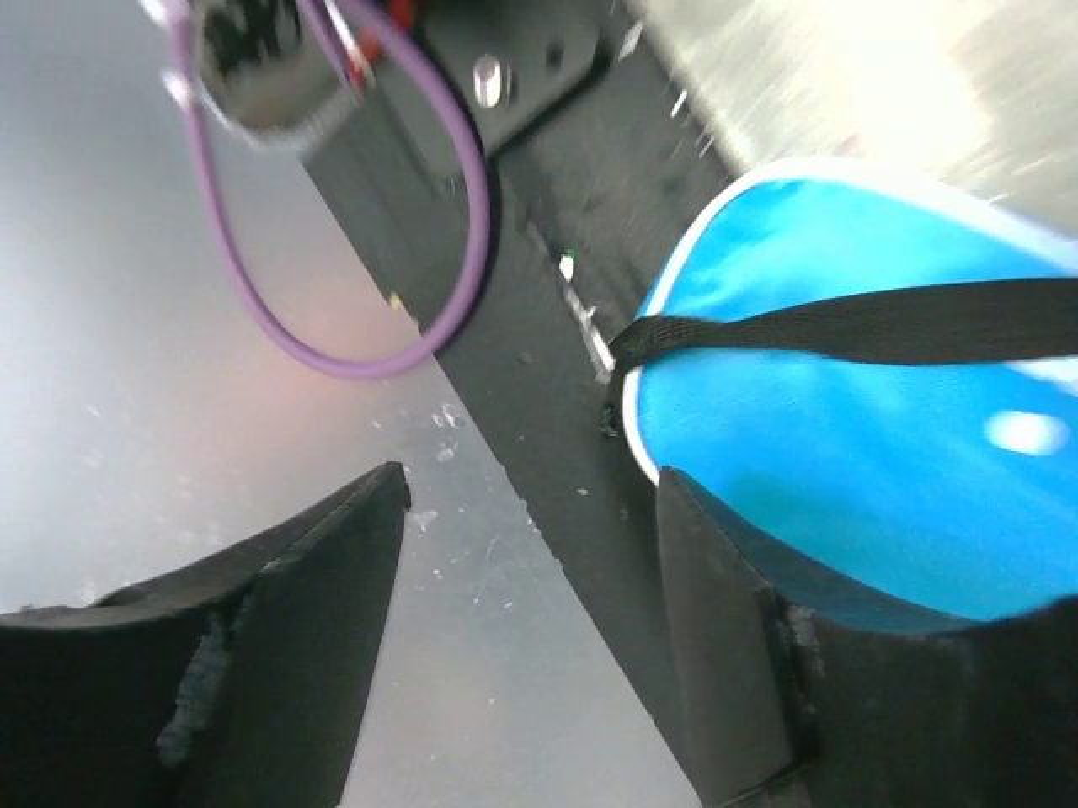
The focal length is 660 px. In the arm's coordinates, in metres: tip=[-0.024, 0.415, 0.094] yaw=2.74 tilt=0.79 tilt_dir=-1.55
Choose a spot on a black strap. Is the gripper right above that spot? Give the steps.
Black strap: at (989, 320)
Spot straight below the gripper: (624, 422)
Error right in the picture ~ 0.094 m
Error up in the picture ~ 0.035 m
Picture right, in the arm's axes = (cos(yaw), sin(yaw)) = (cos(2.74), sin(2.74)) = (-0.920, 0.391)
Picture up, in the arm's axes = (-sin(yaw), cos(yaw)) = (-0.391, -0.920)
Move = error right * picture right + error up * picture up = 0.094 * (-0.920, 0.391) + 0.035 * (-0.391, -0.920) = (-0.100, 0.005) m
Target = tip + move = (-0.024, 0.415) + (-0.100, 0.005) = (-0.124, 0.420) m
Length of the move = sqrt((-0.100)**2 + 0.005**2) = 0.100 m
Lined up (within 0.02 m)? 0.100 >= 0.02, so no
